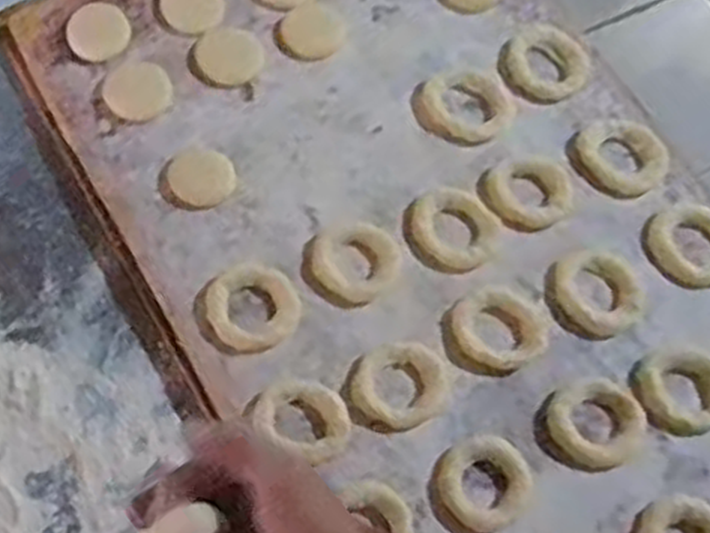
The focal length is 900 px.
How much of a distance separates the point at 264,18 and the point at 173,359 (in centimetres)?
28.4

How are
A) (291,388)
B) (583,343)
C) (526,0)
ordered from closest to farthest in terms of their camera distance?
(291,388) < (583,343) < (526,0)

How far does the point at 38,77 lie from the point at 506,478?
432mm

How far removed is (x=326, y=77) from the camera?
2.332 feet

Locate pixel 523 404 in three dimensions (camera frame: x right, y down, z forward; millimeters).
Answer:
(108, 94, 627)

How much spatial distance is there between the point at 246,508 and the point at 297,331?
0.713 ft

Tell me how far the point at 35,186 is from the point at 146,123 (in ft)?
0.303

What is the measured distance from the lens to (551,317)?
0.659 metres

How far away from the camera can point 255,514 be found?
398mm

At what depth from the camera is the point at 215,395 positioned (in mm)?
578

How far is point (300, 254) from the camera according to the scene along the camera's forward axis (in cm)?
63.5

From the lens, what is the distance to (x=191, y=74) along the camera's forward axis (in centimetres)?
67.9

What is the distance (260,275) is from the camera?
23.94 inches

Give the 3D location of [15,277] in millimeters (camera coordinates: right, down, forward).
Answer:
(-235, 6, 601)

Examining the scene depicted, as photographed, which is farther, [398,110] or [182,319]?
[398,110]

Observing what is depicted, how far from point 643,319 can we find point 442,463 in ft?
0.609

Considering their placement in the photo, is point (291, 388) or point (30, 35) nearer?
point (291, 388)

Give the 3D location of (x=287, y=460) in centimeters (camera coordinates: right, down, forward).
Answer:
(-3.0, 8.7, 39.9)

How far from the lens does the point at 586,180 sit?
72.0 cm

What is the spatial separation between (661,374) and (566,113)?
0.214 metres

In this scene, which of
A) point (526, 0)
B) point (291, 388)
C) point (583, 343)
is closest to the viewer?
point (291, 388)

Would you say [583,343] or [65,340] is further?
[583,343]

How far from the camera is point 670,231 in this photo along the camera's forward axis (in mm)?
717
